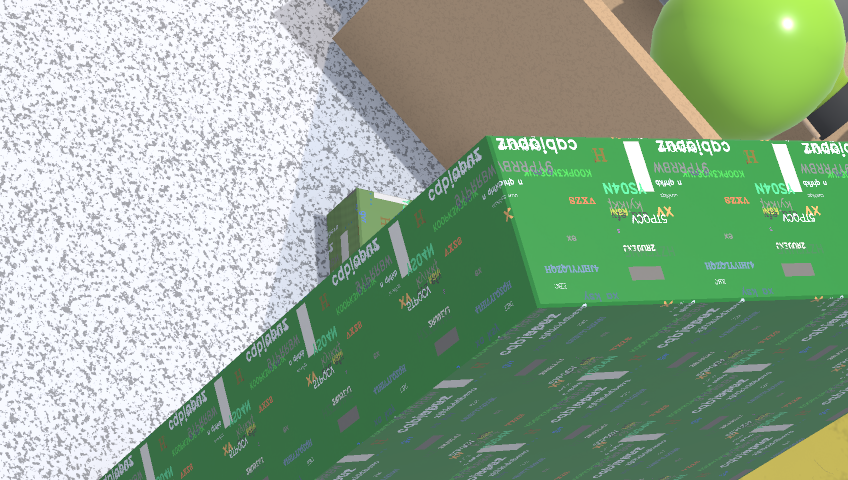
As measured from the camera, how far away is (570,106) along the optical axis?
38.95 inches

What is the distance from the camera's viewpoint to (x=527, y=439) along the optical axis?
78.2 centimetres

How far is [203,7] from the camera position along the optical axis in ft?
3.35

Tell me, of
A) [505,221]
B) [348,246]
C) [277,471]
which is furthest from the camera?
[348,246]

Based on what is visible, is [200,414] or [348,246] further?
[348,246]

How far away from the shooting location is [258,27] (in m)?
1.03

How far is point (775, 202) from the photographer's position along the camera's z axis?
734mm

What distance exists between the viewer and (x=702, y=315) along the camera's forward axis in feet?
2.33

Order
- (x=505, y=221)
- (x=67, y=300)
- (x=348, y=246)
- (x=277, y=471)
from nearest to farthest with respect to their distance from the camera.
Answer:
(x=505, y=221)
(x=277, y=471)
(x=67, y=300)
(x=348, y=246)

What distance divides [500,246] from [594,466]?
0.17m

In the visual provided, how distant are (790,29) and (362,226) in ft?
0.61

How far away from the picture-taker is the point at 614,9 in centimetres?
114.1

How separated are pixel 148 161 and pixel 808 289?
333 millimetres

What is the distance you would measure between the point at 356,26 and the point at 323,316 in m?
0.30

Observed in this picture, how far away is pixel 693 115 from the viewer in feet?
3.15

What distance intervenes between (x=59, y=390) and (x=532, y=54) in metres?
0.23

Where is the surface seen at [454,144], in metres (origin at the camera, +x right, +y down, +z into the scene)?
(0.013, -0.040, 1.037)

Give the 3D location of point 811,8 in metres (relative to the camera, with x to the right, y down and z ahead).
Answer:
(0.154, -0.092, 0.992)

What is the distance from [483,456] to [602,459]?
0.06 m

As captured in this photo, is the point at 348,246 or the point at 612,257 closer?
the point at 612,257

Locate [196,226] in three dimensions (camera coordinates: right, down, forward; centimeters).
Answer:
(-8.8, -0.5, 96.9)

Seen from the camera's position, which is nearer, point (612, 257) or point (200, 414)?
point (612, 257)

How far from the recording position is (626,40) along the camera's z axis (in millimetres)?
961
